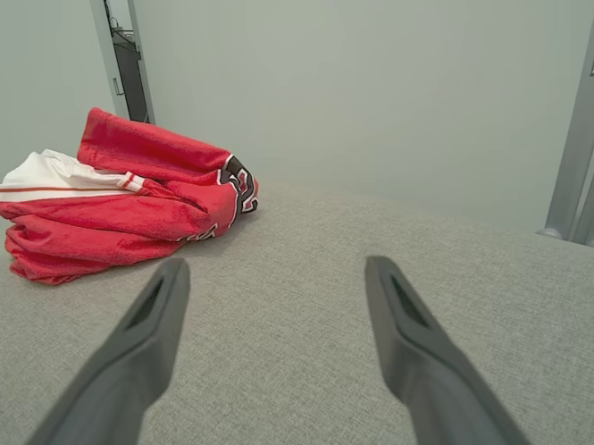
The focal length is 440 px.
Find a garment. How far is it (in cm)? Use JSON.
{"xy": [104, 208], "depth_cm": 42.6}
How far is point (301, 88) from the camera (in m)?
0.883
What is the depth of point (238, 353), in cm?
30.3
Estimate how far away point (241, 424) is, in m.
0.255
